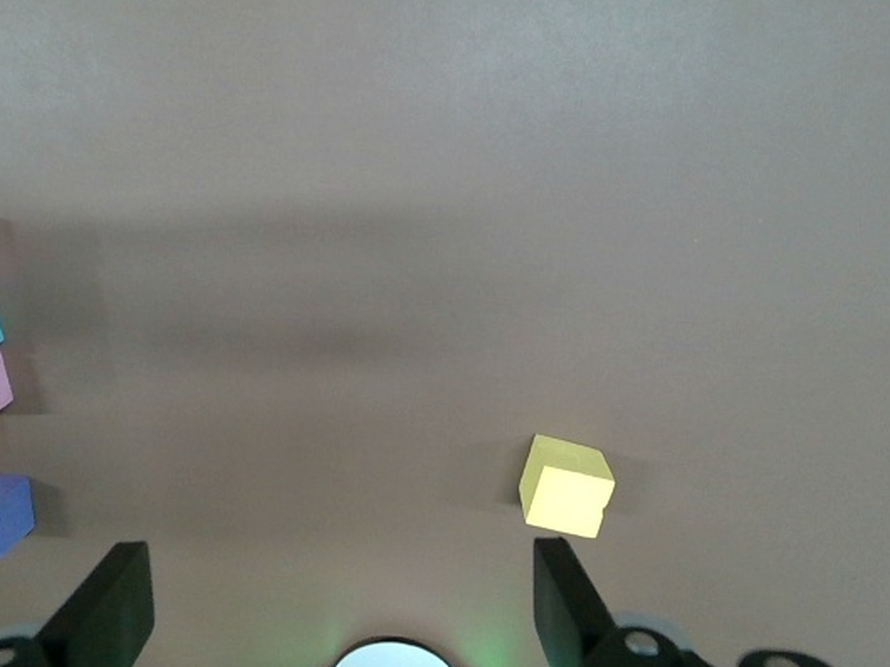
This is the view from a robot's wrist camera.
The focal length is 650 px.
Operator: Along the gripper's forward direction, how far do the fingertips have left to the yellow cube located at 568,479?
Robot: 37.1 cm
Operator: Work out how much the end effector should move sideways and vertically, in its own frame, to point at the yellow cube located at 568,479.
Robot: 16.8 cm to the right, then 12.4 cm down
